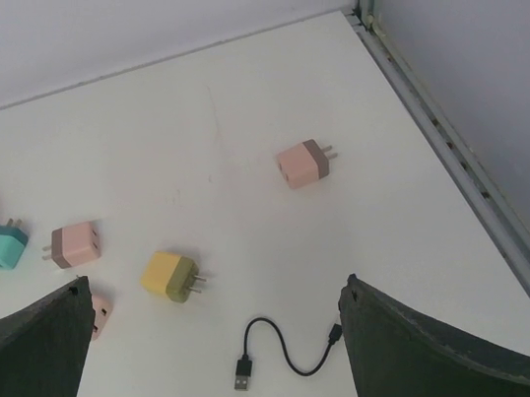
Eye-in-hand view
1. Which way, left or right, should the yellow plug at column 169, row 276 be dragged across the image to reach the mint-green USB plug at column 1, row 246?
left
2. From this view, does the yellow plug at column 169, row 276 appear narrower than 0.07 m?
yes
